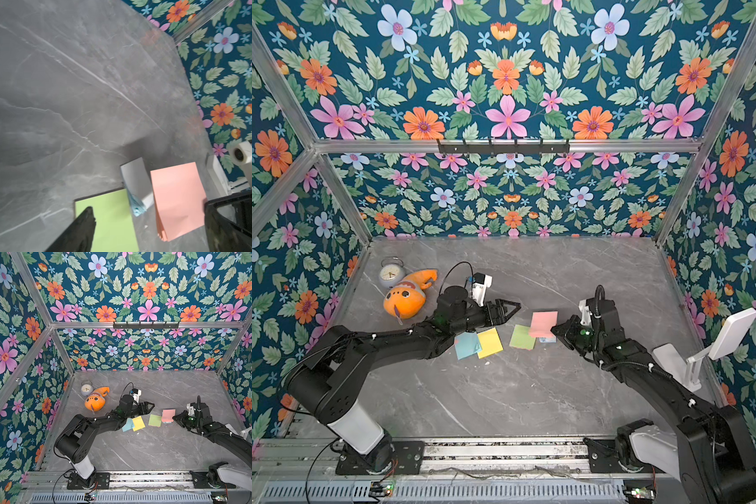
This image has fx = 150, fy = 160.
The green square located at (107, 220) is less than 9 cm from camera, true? no
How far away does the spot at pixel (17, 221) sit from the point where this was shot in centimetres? 14.9 cm
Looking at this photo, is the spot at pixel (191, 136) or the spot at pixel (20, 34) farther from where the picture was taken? the spot at pixel (191, 136)
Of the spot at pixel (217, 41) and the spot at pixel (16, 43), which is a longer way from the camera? the spot at pixel (217, 41)
